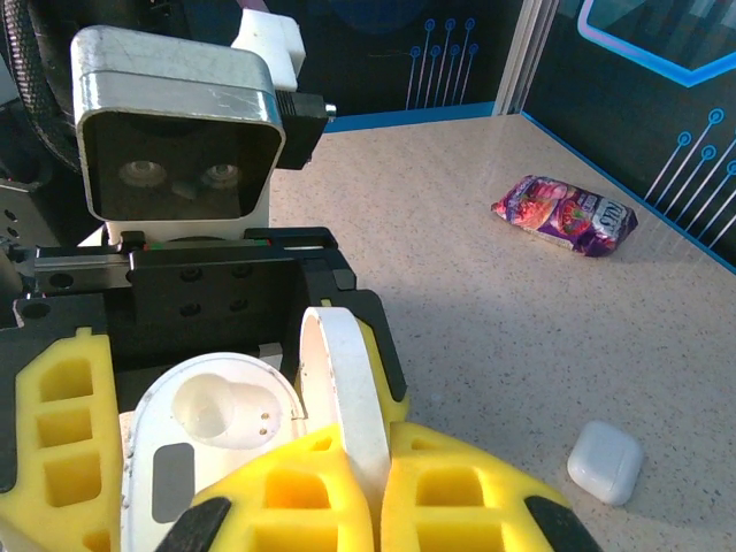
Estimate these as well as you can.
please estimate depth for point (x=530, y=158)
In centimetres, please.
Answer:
It's roughly 68.6 cm from the lens.
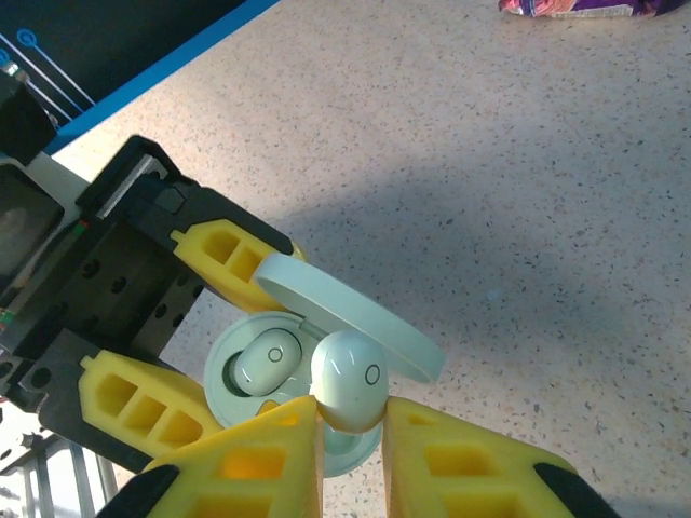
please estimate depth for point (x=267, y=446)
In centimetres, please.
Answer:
It's roughly 7.1 cm from the lens.
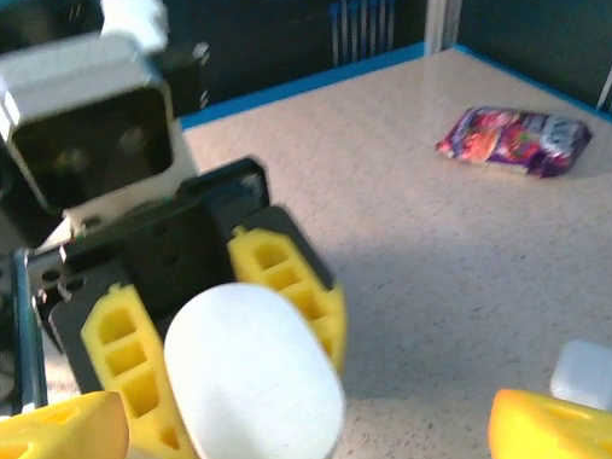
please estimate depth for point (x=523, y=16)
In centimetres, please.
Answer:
It's roughly 72.1 cm from the lens.
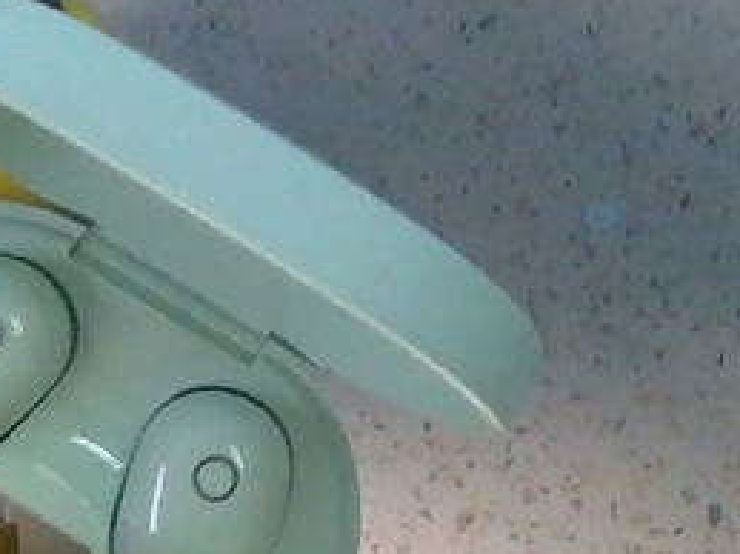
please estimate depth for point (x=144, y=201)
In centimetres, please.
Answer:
It's roughly 9.1 cm from the lens.
